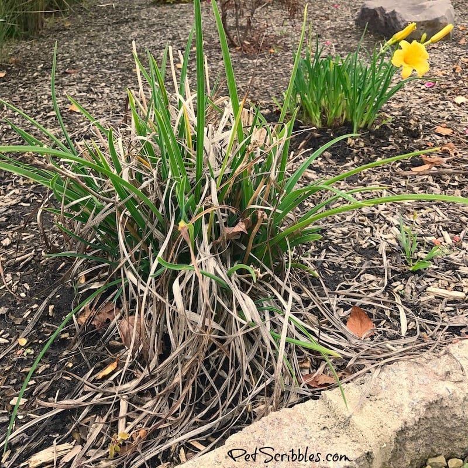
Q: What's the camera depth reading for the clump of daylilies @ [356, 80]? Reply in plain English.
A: I'd say 135.9 centimeters.
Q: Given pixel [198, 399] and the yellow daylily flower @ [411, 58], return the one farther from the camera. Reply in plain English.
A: That would be the yellow daylily flower @ [411, 58].
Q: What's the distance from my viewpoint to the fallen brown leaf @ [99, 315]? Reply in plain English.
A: It's 105.3 centimeters away.
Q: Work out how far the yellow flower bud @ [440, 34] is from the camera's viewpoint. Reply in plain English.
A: Close to 120.2 centimeters.
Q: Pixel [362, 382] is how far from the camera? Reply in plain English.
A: About 94.4 centimeters from the camera.
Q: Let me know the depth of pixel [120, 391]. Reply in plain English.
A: It's roughly 96.7 centimeters from the lens.
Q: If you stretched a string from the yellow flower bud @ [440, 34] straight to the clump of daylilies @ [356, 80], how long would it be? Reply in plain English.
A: Roughly 20.2 centimeters in a straight line.
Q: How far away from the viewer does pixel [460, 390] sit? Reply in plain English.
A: 93.4 centimeters or so.
